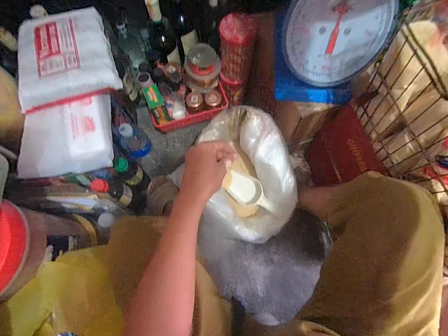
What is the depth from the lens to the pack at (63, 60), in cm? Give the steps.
Edge pixels: (18, 70), (111, 47)
Physical size across the view ≈ 20.8 cm
Size in the image = √((111 - 18)² + (70 - 47)²) = 96 px
Focal length ≈ 220 px
Distance from the camera = focal length · physical size / size in the image = 220 · 20.8 / 96 = 47.7 cm
